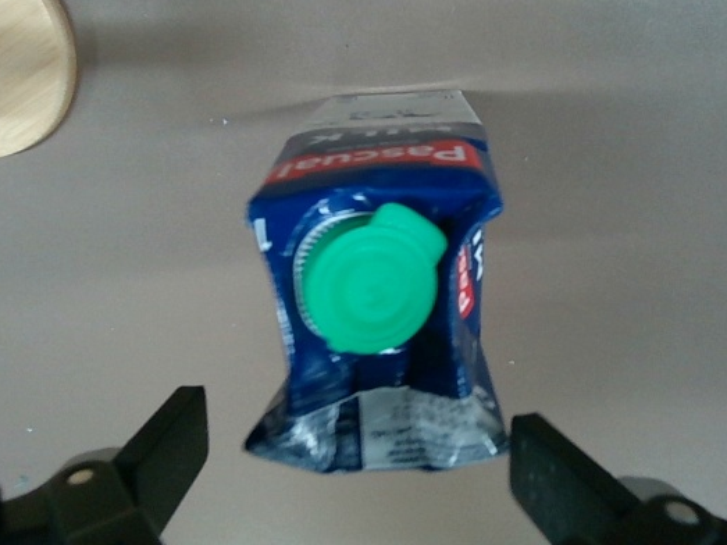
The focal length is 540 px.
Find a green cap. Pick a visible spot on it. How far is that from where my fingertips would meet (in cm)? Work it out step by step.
Where the fingertips would meet: pixel (363, 421), depth: about 16.4 cm
Green cap: pixel (370, 273), depth: about 11.9 cm
Forward = object depth - fingertip depth = 11.9 - 16.4 = -4.5 cm
Right of the fingertips: about 0.4 cm
Down from the fingertips: about -5.0 cm
Distance = sqrt(forward^2 + right^2 + down^2) = sqrt((-4.5)^2 + 0.4^2 + (-5.0)^2) = 6.7 cm
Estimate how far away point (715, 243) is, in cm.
33.0
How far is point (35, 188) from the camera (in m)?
0.32
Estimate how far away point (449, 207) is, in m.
0.13
